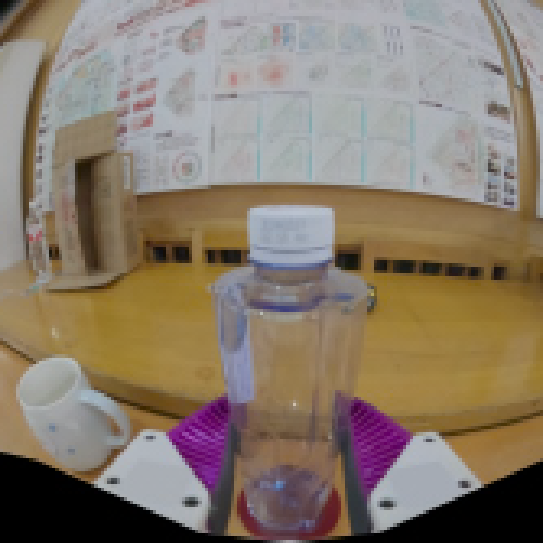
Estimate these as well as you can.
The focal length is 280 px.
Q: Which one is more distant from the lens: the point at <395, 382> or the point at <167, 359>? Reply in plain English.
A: The point at <167, 359>, by depth.
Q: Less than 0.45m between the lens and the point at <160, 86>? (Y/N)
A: N
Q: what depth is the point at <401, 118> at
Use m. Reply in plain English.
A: 0.552m.
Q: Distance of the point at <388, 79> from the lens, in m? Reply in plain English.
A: It's about 0.526m away.
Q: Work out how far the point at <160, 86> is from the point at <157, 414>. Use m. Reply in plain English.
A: 0.794m
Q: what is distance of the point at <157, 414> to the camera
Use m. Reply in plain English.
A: Estimated at 0.278m.
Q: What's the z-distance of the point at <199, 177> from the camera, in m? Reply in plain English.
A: I'd estimate 0.688m.
